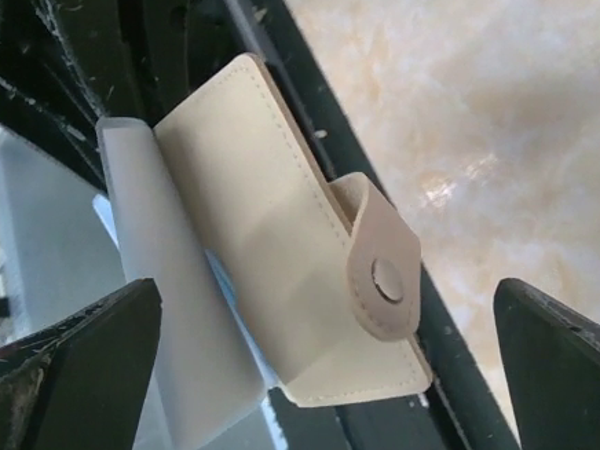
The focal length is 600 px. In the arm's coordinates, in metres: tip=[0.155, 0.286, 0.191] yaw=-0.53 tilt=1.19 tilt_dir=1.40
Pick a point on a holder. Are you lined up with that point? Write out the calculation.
Holder: pixel (262, 198)
Going straight down, the gripper lands at: (357, 292)
Error right in the picture ≈ -0.026 m
Error up in the picture ≈ 0.027 m
Picture right, in the arm's axes = (cos(yaw), sin(yaw)) = (cos(-0.53), sin(-0.53)) = (0.863, -0.506)
Picture up, in the arm's axes = (-sin(yaw), cos(yaw)) = (0.506, 0.863)
Move = error right · picture right + error up · picture up = -0.026 · (0.863, -0.506) + 0.027 · (0.506, 0.863) = (-0.009, 0.036) m
Goal = tip + move = (0.155, 0.286) + (-0.009, 0.036) = (0.146, 0.322) m
Length of the move = √((-0.009)² + 0.036²) = 0.037 m
Lined up (within 0.02 m)? 0.037 ≥ 0.02, so no
